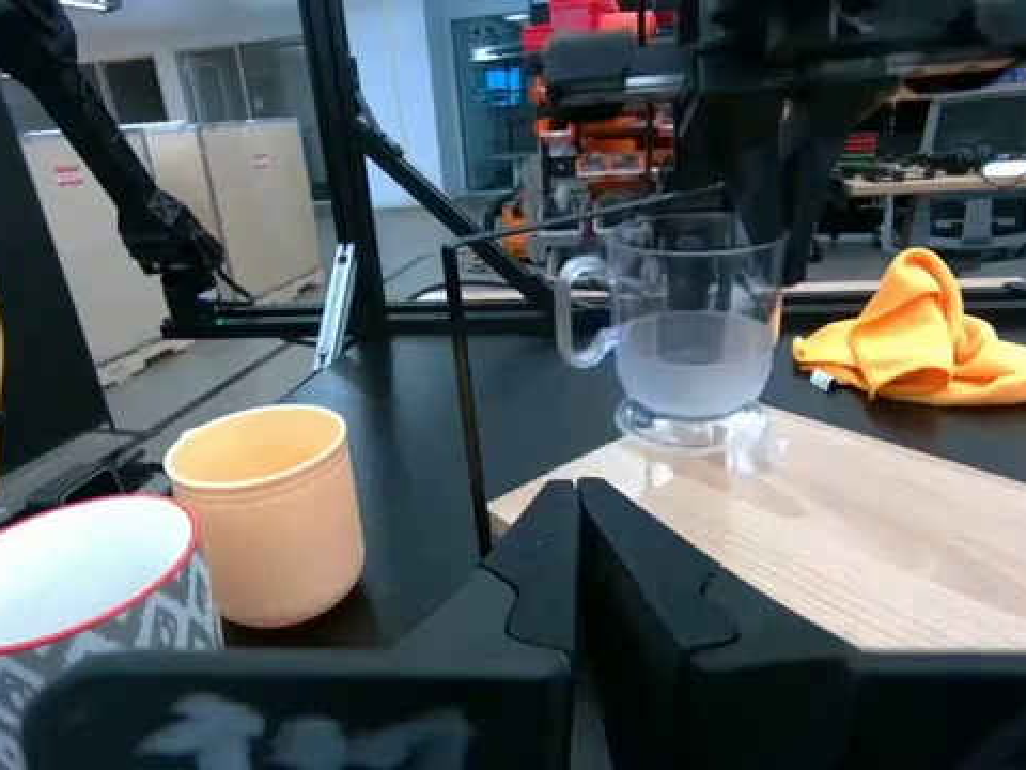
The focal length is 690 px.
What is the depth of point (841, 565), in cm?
28.4
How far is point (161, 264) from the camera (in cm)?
80.6
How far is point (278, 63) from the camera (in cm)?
450.9
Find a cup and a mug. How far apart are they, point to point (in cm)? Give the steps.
Cup: pixel (253, 460), depth ≈ 37.0 cm
Mug: pixel (695, 279), depth ≈ 26.4 cm
Gap across the image ≈ 22.3 cm
Depth gap = 37.0 - 26.4 = 10.6 cm
Distance = √(gap across the image² + depth gap²) = √(22.3² + 10.6²) = 24.7 cm
